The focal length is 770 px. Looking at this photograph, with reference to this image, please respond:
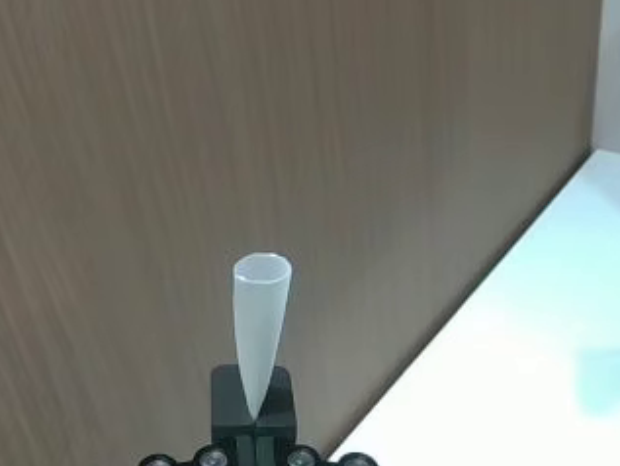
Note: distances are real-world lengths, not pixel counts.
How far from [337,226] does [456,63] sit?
0.14m

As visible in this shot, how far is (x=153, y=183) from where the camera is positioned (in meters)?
0.31

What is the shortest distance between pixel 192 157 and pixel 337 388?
8.52 inches

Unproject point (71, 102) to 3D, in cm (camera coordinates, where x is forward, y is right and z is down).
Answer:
(26.4, -8.4, -4.6)

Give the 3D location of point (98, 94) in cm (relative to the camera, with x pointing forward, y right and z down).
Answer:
(27.3, -7.7, -5.0)

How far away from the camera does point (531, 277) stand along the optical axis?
24.32 inches

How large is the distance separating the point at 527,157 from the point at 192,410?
370mm

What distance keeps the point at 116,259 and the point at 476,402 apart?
0.983 feet

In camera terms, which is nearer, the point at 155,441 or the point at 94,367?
the point at 94,367

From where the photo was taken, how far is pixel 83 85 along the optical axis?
266 mm

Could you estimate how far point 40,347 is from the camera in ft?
0.93

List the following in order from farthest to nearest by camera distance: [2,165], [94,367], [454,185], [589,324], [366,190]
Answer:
[589,324]
[454,185]
[366,190]
[94,367]
[2,165]

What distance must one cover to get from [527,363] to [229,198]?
0.29m

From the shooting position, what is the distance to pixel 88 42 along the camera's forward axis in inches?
10.34

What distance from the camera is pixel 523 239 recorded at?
25.82 inches

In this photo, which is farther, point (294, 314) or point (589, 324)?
point (589, 324)

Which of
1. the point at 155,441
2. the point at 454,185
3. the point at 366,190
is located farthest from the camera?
the point at 454,185

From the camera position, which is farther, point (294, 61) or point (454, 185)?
point (454, 185)

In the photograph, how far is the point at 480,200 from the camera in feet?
1.89

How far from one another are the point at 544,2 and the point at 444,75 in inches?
5.57

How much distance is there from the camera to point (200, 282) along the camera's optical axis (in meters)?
0.35

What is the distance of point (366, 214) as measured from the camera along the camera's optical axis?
1.483ft

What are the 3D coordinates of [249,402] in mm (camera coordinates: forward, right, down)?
(166, -13, 36)
